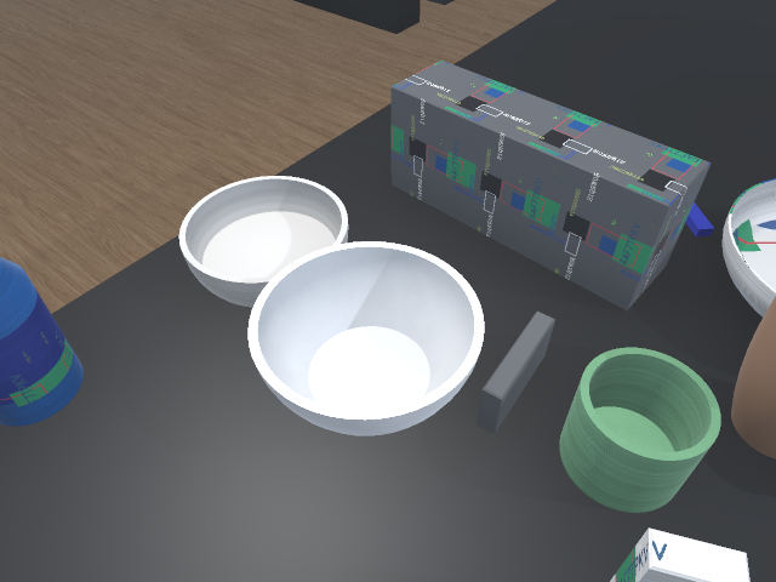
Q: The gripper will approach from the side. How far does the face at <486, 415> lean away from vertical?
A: 0 degrees.
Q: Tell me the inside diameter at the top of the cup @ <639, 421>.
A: 1.9 inches.
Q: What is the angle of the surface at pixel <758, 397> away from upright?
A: 8 degrees.
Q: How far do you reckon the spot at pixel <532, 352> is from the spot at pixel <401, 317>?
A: 2.9 inches.
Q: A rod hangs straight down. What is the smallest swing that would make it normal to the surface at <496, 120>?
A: 0 degrees.
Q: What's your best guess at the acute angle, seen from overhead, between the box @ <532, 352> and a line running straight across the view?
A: 55 degrees.
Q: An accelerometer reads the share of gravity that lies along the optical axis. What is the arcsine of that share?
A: 46 degrees.
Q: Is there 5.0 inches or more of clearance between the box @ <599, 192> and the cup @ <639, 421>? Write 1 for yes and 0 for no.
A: 0
